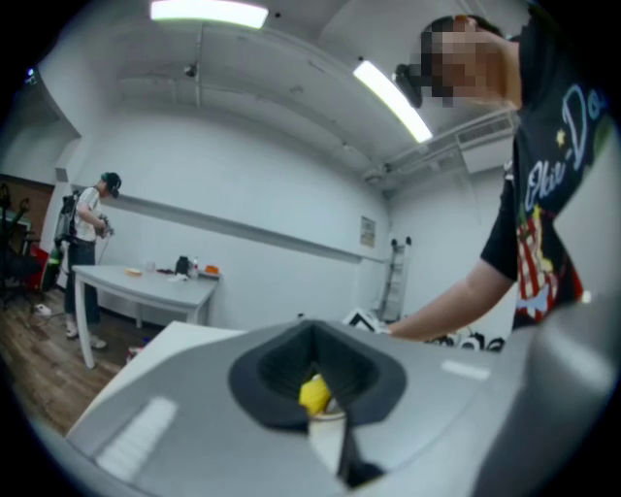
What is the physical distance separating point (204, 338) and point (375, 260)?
9.990 feet

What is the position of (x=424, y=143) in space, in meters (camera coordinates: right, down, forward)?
(1.564, -1.459, 1.480)

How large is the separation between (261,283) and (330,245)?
1.20 meters

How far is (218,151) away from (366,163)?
97.57 inches

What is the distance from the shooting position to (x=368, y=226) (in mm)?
2833

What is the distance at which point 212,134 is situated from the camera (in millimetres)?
1461

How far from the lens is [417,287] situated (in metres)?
2.36

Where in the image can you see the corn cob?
[314,393]

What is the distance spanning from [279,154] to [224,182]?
3.014 feet

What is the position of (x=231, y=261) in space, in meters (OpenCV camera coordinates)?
(-0.989, 0.171, 1.657)

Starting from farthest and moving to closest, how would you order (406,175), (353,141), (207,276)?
1. (406,175)
2. (353,141)
3. (207,276)

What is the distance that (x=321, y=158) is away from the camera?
2.35 m

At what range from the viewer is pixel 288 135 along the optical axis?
6.704 feet

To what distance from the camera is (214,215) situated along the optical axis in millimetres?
1522

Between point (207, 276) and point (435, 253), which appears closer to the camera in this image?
point (207, 276)

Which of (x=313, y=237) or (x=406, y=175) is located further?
(x=406, y=175)

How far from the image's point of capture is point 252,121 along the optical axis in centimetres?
174.5

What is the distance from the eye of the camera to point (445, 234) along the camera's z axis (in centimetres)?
210.2
